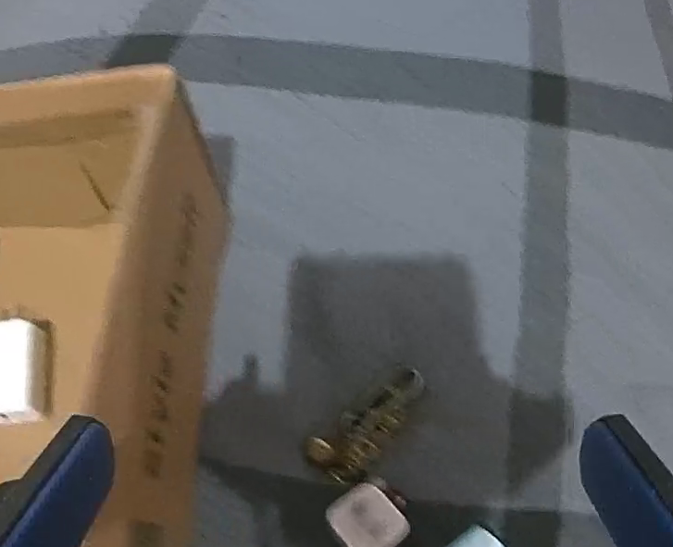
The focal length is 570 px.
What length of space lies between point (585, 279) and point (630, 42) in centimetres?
24.0

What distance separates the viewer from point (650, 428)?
0.25 m

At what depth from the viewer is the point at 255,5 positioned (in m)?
0.43

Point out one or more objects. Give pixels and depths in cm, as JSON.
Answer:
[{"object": "small pinkish square case", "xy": [366, 520], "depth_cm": 22.7}, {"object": "white plug adapter", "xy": [9, 372], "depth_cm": 26.1}, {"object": "open cardboard box", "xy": [168, 317], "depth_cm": 22.7}, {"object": "bedspread", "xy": [454, 168], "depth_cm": 34.0}]

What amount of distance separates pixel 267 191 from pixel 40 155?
0.447 ft

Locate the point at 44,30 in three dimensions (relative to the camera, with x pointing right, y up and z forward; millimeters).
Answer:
(-270, 221, 441)

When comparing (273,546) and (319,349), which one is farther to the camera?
(319,349)

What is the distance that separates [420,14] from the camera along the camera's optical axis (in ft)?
1.35

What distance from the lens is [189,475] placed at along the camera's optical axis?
0.25m

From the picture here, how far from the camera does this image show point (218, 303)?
0.997 feet

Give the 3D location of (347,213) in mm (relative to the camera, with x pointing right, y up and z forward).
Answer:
(6, 35, 328)

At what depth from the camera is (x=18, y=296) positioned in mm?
310

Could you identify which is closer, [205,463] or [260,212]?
[205,463]

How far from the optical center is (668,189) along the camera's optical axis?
0.33 m

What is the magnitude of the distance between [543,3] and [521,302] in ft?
0.93

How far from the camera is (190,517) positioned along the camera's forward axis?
9.65 inches

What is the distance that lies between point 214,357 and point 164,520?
0.311 feet

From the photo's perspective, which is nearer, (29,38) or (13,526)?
(13,526)
